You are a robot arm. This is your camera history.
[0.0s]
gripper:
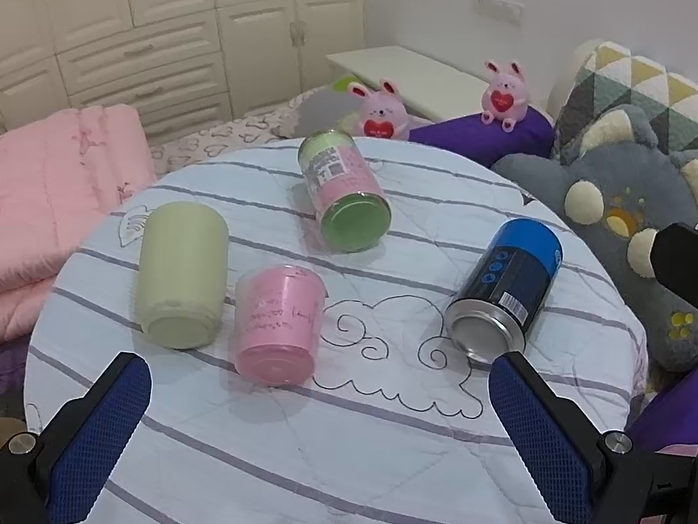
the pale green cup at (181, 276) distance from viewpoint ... 29.4 cm.
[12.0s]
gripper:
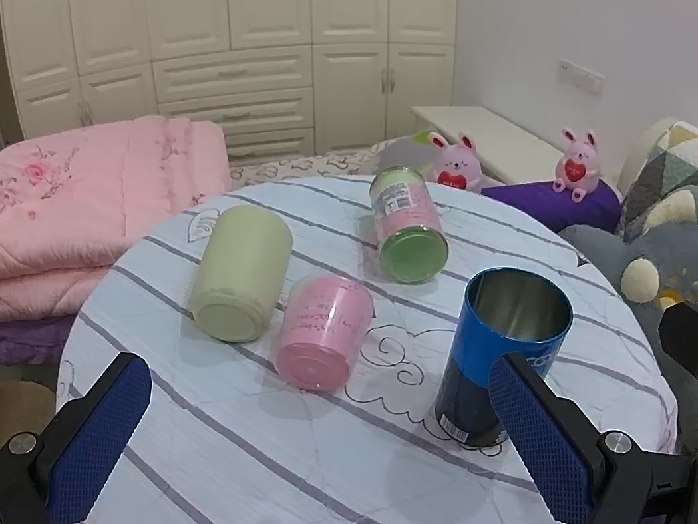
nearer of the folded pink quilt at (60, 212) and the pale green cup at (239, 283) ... The pale green cup.
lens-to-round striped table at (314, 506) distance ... 21.0 cm.
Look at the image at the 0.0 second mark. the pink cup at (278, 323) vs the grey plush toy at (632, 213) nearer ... The pink cup.
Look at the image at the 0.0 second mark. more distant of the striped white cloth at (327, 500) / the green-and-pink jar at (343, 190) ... The green-and-pink jar.
